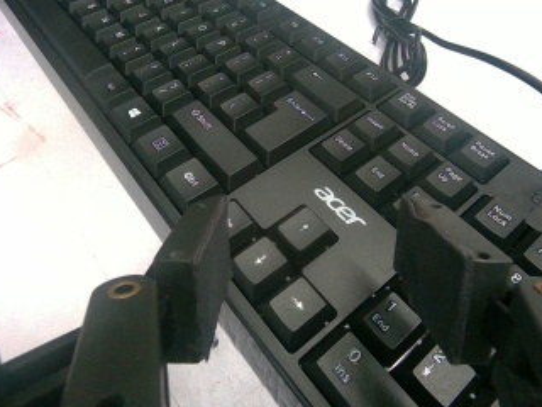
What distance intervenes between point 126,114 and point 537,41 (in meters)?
0.256

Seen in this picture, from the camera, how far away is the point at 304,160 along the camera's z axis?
14.9 centimetres

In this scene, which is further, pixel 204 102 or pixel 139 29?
pixel 139 29

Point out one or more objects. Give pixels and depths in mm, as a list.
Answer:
- arrow keys [278,258]: 122 mm

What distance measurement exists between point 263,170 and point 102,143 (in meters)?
0.082

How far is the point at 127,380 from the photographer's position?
0.163ft

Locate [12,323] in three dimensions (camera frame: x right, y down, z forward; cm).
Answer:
(-9.0, 4.2, 13.0)

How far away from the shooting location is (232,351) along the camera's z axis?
0.124m

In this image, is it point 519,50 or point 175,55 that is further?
point 519,50

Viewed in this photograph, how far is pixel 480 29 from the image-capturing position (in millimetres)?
240

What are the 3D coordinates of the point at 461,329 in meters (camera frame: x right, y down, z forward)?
(0.037, 0.025, 0.071)

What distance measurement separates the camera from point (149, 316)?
0.061 meters

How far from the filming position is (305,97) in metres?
0.171

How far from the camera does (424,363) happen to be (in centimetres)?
10.3

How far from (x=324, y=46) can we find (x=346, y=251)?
0.113 metres

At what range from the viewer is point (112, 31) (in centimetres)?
20.1

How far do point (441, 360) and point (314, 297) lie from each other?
0.131 ft

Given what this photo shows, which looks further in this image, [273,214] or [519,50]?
[519,50]
